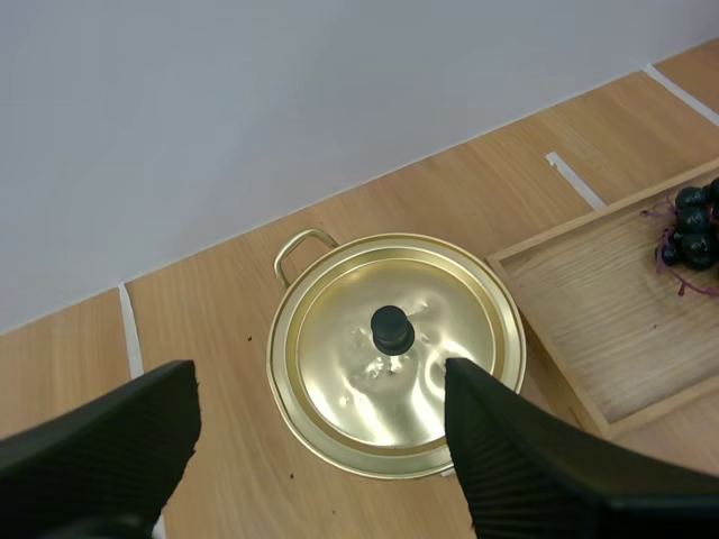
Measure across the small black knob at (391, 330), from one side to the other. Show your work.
Physical size ≈ 2.6 cm
Opposite edges: (372, 334), (412, 326)
Size in the image = √((412 - 372)² + (334 - 326)²) = 41 px
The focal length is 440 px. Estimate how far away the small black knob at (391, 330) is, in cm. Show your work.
Depth = focal length · physical size / size in the image = 440 · 2.6 / 41 = 27.9 cm
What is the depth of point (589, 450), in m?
0.07
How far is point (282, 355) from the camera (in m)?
0.30
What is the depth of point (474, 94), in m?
0.43
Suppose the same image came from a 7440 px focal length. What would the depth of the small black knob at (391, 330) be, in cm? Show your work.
Depth = focal length · physical size / size in the image = 7440 · 2.6 / 41 = 471.8 cm
